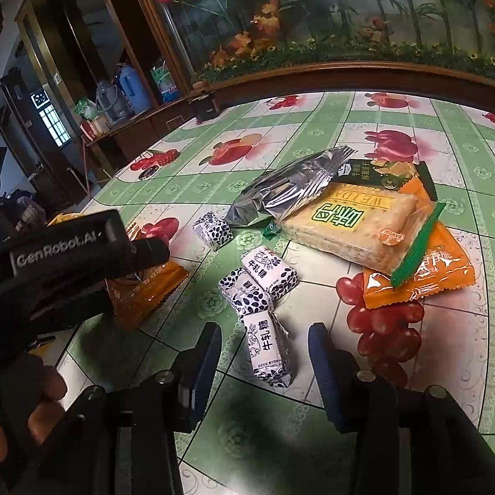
(1) A robot computes the horizontal offset from the white milk-candy wrapper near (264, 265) to the orange biscuit packet near (445, 267) in image pixels, with x increasing rightward. Is that offset negative or positive?
1. positive
2. negative
Solution: 1
(2) For someone looking through this camera's viewfinder, is the orange biscuit packet near (445, 267) on their left or right?
1. right
2. left
Solution: 1
